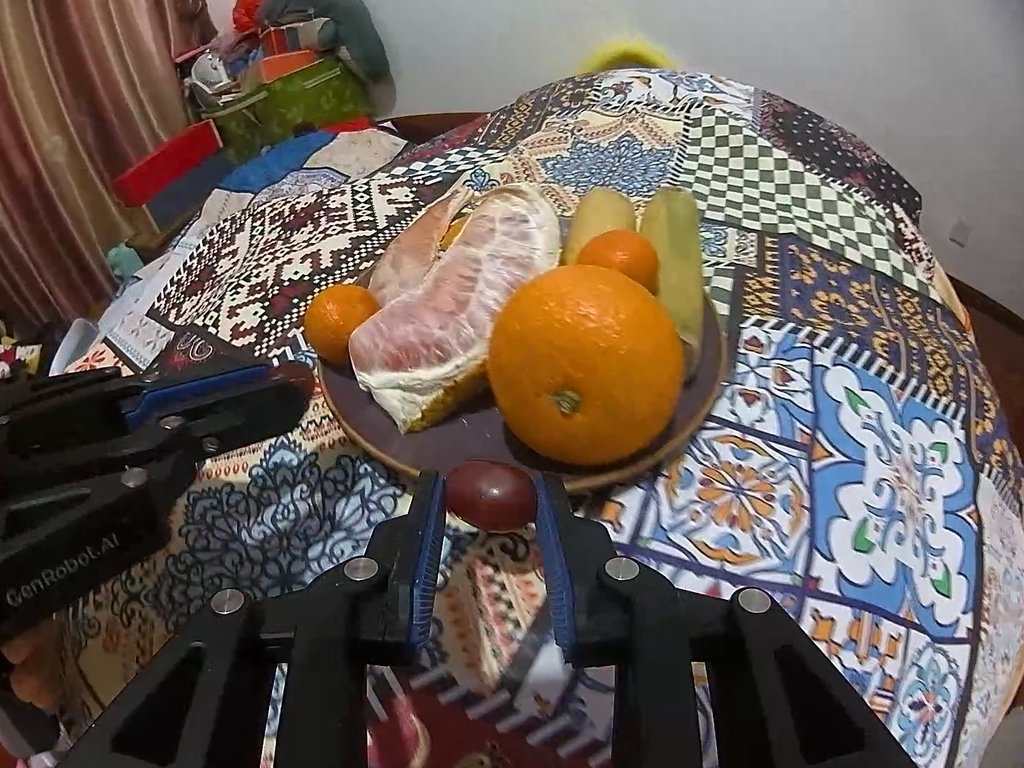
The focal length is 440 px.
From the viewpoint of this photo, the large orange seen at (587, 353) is 12.2 centimetres away.
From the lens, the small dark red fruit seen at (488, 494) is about 11.5 centimetres away.
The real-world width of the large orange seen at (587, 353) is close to 6.2 centimetres.
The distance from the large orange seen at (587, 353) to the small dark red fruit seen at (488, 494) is 4.8 centimetres.
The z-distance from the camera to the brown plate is 17.5 centimetres.
